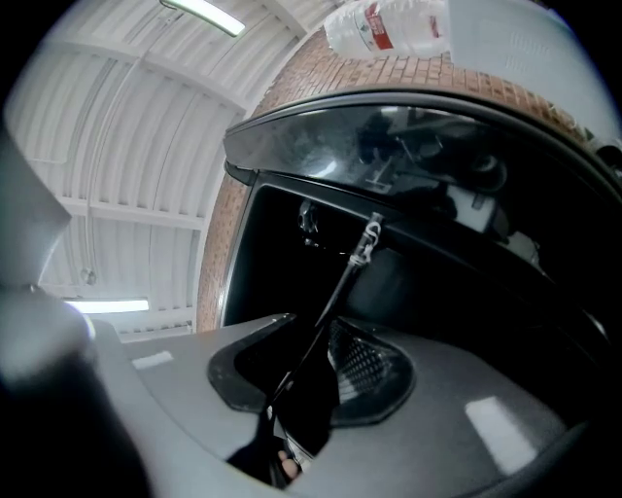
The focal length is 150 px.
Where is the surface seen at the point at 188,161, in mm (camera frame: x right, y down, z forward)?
(-1401, -940, 1234)

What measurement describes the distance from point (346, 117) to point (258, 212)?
16.5 centimetres

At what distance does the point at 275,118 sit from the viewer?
0.243 ft

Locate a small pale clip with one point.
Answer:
(371,235)

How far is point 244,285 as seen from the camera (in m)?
0.225

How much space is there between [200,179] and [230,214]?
961mm

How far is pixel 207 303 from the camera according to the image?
1.320 meters

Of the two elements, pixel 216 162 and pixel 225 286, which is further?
pixel 216 162

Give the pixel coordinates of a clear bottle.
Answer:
(389, 24)

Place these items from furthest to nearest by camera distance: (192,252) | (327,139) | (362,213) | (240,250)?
(192,252) → (240,250) → (362,213) → (327,139)

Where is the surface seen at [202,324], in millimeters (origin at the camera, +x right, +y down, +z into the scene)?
(-1373, 1002, 1462)

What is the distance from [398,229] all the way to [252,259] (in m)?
0.197

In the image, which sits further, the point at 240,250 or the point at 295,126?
the point at 240,250

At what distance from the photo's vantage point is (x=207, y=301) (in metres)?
1.318

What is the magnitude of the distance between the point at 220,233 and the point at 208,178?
922 millimetres

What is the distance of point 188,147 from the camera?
1.153 meters

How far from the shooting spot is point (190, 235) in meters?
1.612

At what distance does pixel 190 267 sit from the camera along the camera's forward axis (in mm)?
1762

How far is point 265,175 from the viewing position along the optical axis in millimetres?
171
